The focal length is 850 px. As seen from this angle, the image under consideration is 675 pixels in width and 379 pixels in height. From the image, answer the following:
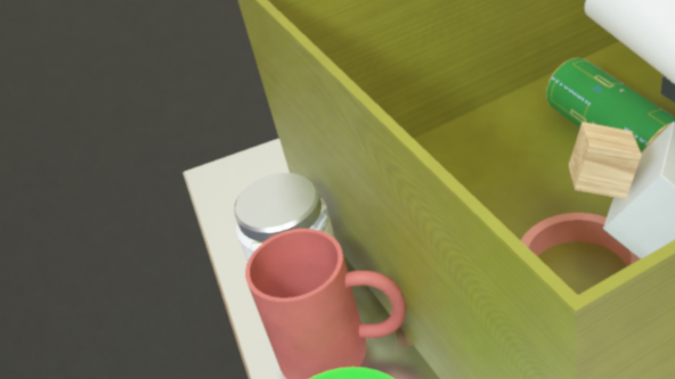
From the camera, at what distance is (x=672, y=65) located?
555 millimetres

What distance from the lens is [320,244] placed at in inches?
23.59

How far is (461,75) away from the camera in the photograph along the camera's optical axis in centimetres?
78.5

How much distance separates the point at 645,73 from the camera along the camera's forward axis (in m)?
0.809

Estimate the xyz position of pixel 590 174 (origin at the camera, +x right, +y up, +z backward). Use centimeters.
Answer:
(16.5, 1.0, -54.8)

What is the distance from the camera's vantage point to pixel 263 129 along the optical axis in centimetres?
217.5

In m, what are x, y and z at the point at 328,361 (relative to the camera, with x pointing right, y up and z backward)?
(-0.006, -0.119, -0.594)

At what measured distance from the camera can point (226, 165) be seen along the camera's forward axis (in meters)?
0.828

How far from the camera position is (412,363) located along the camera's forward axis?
2.009 ft

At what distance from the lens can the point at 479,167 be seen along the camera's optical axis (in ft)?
2.467

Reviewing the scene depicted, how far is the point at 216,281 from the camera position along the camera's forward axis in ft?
5.906
